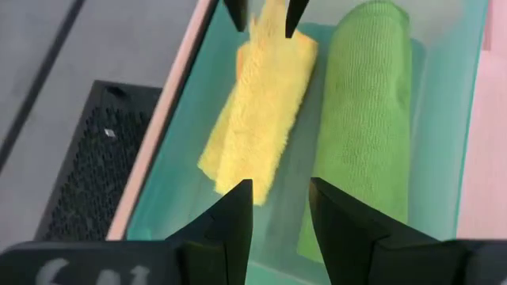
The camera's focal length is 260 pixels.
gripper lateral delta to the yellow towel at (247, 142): 1.6 centimeters to the left
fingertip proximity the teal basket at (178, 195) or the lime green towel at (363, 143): the lime green towel
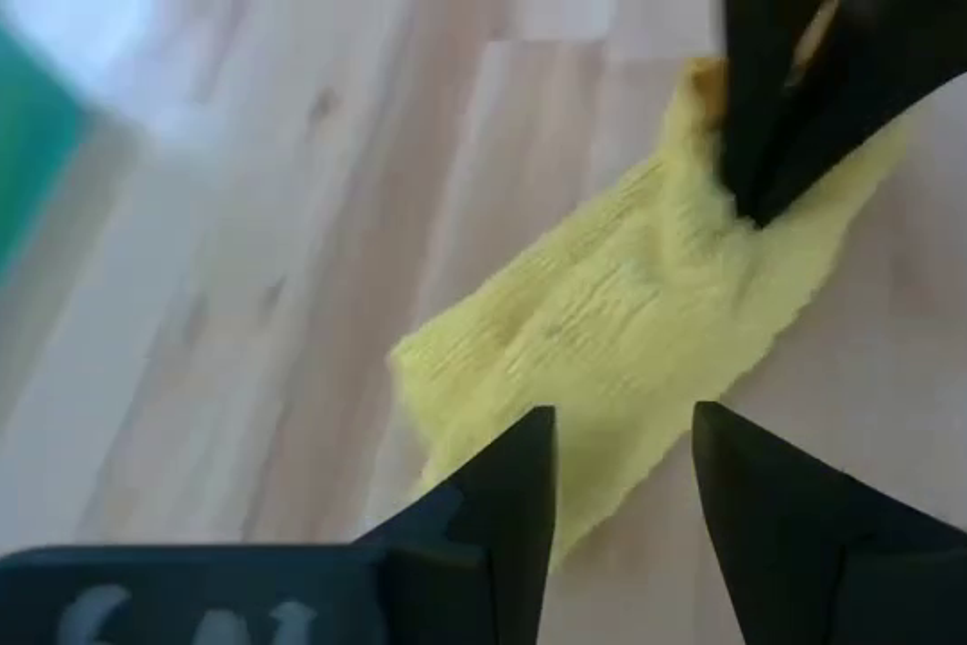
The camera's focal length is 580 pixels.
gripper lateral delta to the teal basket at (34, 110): 21.1 centimeters to the left
